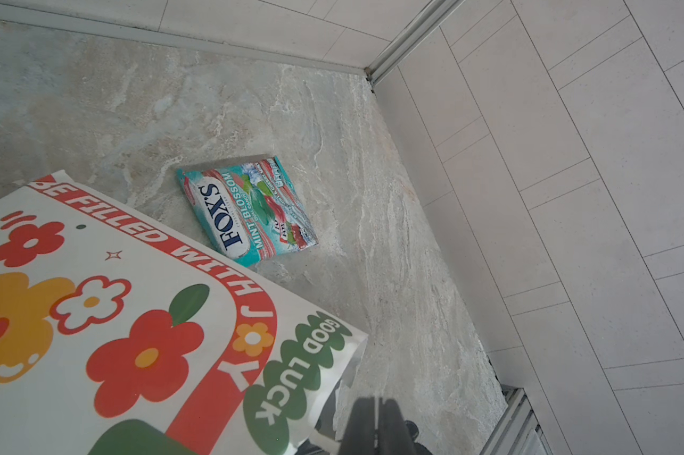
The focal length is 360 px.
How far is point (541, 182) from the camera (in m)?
0.658
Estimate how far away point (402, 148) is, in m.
0.845
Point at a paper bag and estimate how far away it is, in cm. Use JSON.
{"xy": [58, 340], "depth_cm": 17.5}
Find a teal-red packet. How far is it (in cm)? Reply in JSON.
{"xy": [247, 210], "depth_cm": 45.8}
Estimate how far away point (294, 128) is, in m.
0.590
